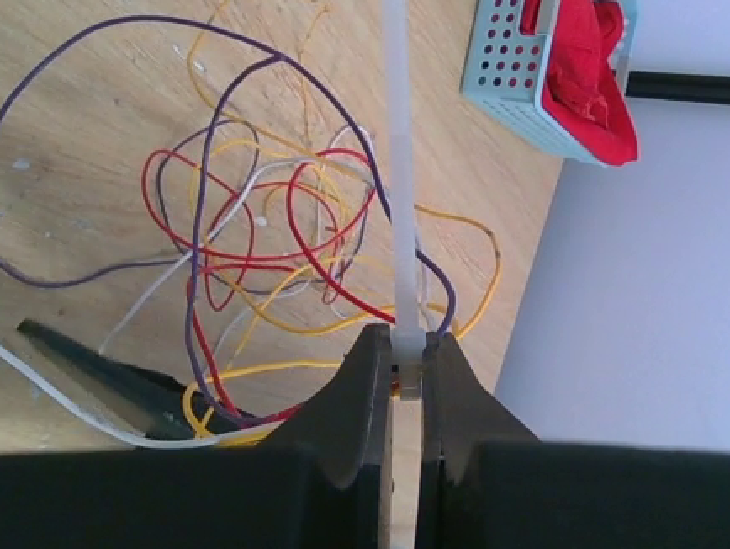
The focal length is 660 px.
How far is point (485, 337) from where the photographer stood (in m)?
0.80

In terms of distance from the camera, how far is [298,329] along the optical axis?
0.48 metres

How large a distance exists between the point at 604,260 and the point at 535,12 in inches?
17.65

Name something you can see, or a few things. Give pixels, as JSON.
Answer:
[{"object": "zip tie", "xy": [394, 117]}]

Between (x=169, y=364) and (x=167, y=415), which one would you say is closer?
(x=167, y=415)

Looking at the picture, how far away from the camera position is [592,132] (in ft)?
2.22

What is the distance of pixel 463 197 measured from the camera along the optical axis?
67.0 cm

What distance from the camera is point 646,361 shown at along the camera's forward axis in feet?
2.79

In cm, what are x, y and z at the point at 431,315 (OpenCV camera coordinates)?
(6.8, 4.1, 65.9)

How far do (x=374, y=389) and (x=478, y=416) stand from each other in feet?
0.06

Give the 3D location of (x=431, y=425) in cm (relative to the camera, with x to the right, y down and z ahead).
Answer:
(0.9, 2.0, 8.9)

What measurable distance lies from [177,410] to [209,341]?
200 millimetres

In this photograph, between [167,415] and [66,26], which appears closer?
[167,415]

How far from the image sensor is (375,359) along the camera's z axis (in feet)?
0.39

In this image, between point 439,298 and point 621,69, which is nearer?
point 439,298

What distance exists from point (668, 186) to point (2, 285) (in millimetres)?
857

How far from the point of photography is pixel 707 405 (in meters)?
0.80

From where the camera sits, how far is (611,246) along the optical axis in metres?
0.92
